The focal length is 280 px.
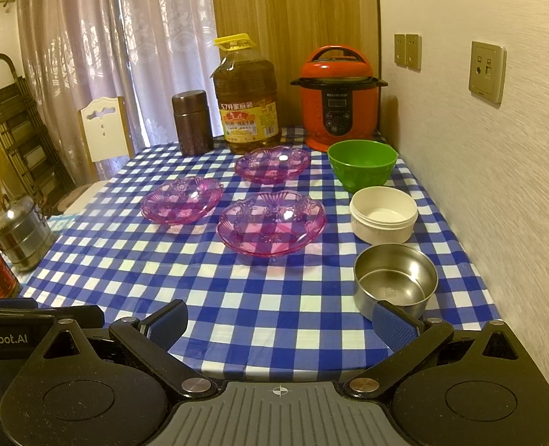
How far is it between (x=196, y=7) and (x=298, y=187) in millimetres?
1506

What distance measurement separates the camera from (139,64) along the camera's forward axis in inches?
59.70

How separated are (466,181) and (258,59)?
594 mm

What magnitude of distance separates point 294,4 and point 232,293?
82.8 centimetres

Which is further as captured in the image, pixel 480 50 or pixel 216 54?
pixel 216 54

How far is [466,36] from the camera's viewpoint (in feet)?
1.016

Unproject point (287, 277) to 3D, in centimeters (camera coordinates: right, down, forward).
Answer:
(1.8, 7.9, 41.5)

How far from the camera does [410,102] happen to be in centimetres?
61.3

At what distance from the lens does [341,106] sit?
0.656m

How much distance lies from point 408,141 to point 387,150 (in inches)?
5.23

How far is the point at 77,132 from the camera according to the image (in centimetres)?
180.7

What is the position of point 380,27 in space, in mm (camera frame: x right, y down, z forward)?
(328, -620, 703)

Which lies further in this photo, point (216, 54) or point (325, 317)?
point (216, 54)

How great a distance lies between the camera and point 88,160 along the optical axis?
1.598 metres

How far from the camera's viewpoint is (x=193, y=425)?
0.043 meters

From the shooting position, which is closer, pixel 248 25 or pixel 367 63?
pixel 367 63

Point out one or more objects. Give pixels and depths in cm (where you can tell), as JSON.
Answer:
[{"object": "white bowl", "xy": [383, 213]}, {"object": "green bowl", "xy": [362, 170], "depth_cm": 51.8}, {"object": "steel bowl", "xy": [396, 279], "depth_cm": 38.3}, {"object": "steel tiered container", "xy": [22, 232]}]

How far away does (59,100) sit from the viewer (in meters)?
1.624
